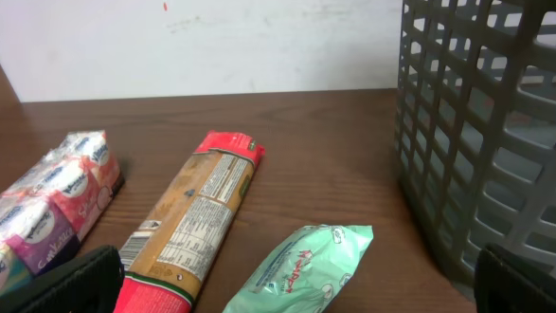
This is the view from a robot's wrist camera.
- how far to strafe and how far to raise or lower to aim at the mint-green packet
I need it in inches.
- Right 1.1 inches, then down 4.0 inches.
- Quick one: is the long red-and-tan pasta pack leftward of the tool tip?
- Yes.
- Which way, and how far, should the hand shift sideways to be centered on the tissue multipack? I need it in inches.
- Left 7.9 inches.
